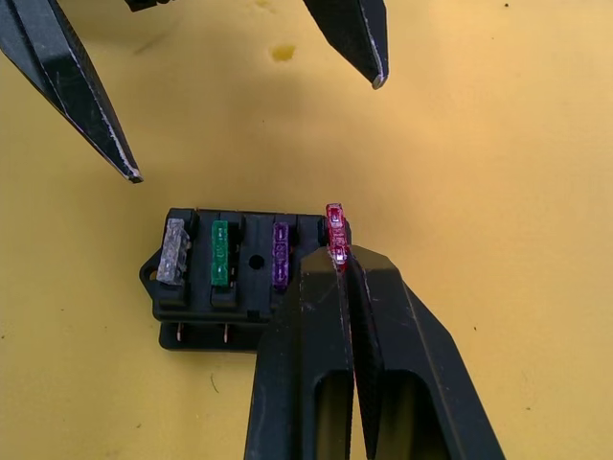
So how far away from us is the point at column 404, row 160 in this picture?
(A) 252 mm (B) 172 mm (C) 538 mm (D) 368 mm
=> B
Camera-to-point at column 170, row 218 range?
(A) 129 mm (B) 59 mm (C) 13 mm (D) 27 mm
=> A
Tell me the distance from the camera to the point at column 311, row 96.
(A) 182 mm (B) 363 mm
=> A
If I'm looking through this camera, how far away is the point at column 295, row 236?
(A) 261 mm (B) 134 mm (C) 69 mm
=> B
